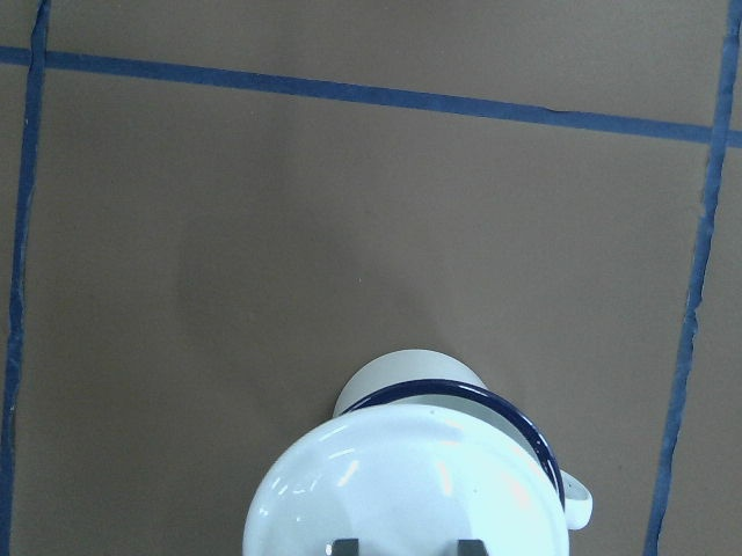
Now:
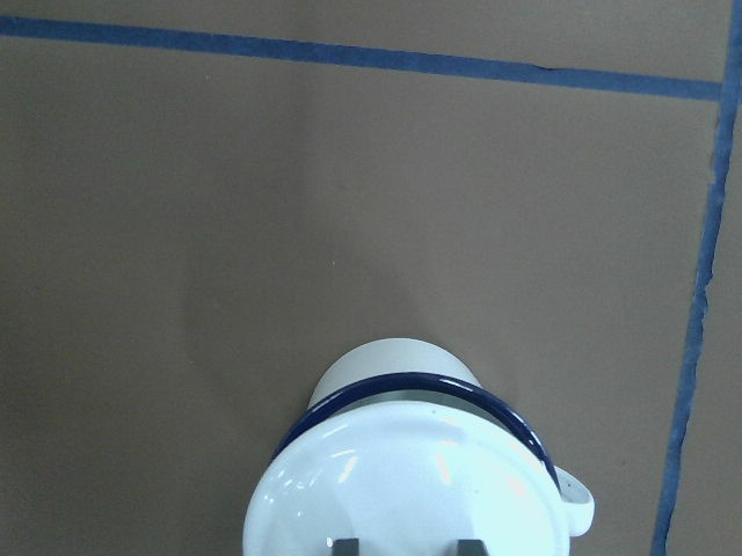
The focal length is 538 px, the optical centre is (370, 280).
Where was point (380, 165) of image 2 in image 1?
[405, 193]
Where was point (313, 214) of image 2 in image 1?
[343, 236]
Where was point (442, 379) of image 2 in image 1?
[461, 385]
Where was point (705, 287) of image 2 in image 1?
[695, 310]
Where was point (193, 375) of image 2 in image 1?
[230, 380]
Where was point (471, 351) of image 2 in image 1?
[483, 363]
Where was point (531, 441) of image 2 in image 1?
[538, 442]
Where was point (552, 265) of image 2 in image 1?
[557, 287]
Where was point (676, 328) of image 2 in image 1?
[669, 346]
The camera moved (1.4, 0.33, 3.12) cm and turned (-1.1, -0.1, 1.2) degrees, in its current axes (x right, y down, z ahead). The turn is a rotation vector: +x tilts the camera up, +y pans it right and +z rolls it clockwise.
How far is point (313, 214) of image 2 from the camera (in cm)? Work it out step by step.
Match in image 1: (343, 236)
Lens distortion: small
Corrected for the turn = (343, 236) rotated by (1.1, 0.1, -1.2) degrees = (343, 226)
Parallax in x = 343 − 313 = 30 px
Pixels from centre = 343 − 370 = -27 px
Depth = (focal length × move right − pixels from centre × move ahead) ÷ parallax = (538 × 1.4 − (-27) × 3.12) ÷ 30 = (753.2 − (-84.24)) ÷ 30 = 837.44 ÷ 30 = 27.9 cm
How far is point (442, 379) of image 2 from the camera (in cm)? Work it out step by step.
Match in image 1: (461, 385)
Lens distortion: small
Corrected for the turn = (461, 385) rotated by (1.1, 0.1, -1.2) degrees = (464, 372)
Parallax in x = 464 − 442 = 22 px
Pixels from centre = 464 − 370 = 94 px
Depth = (focal length × move right − pixels from centre × move ahead) ÷ parallax = (538 × 1.4 − 94 × 3.12) ÷ 22 = (753.2 − 293.28) ÷ 22 = 459.92 ÷ 22 = 20.9 cm
